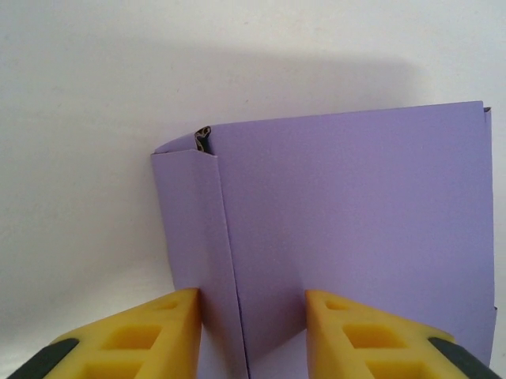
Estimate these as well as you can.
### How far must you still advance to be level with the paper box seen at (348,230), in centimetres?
0.8 centimetres

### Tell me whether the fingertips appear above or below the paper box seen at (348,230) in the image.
below

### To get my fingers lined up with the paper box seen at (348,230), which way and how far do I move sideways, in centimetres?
right 2.7 centimetres

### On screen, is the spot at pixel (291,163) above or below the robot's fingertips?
above

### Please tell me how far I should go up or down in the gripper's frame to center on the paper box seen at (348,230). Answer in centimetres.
up 2.1 centimetres

